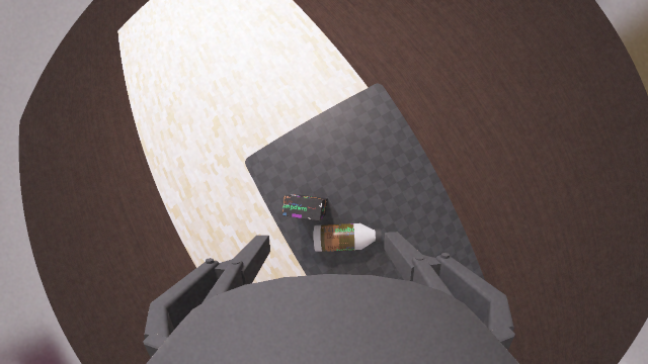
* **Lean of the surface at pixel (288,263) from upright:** 90°
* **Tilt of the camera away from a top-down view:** 6°
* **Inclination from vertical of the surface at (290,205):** 90°
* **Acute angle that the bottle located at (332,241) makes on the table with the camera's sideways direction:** 3°
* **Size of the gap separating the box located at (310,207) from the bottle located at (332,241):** 0.021m
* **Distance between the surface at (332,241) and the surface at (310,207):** 0.110m
